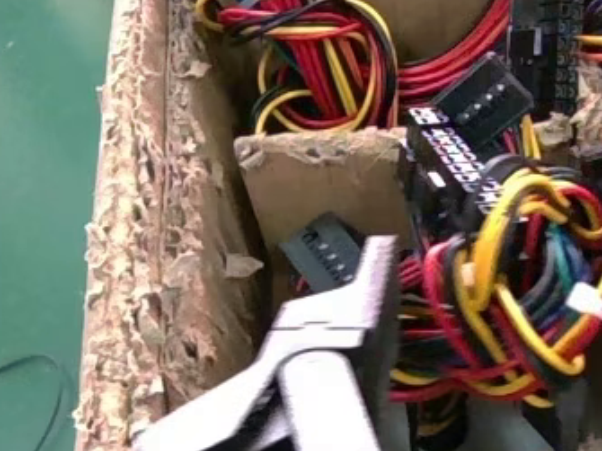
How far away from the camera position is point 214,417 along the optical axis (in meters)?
0.107

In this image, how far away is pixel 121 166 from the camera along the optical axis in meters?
0.183

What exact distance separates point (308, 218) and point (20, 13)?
1624 millimetres

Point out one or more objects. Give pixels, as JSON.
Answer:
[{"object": "power supply", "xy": [523, 288]}]

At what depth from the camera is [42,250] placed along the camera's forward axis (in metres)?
1.349

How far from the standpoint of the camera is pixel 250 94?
25.7 cm

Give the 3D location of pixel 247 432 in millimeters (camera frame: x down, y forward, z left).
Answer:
(27, 107, 7)

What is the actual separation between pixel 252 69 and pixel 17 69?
1.460 meters

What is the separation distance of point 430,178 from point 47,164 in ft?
4.425

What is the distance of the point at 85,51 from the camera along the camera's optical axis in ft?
5.282

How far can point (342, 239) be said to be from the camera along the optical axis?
0.213 m

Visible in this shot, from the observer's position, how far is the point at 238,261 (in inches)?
8.48

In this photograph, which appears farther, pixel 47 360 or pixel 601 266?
pixel 47 360

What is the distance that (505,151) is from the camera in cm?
18.7

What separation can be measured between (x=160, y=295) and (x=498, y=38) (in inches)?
4.33

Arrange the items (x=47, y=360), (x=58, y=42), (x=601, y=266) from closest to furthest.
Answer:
(x=601, y=266) < (x=47, y=360) < (x=58, y=42)

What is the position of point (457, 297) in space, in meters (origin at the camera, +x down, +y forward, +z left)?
(0.015, 0.163, -0.033)

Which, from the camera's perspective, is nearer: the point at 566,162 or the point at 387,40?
the point at 566,162
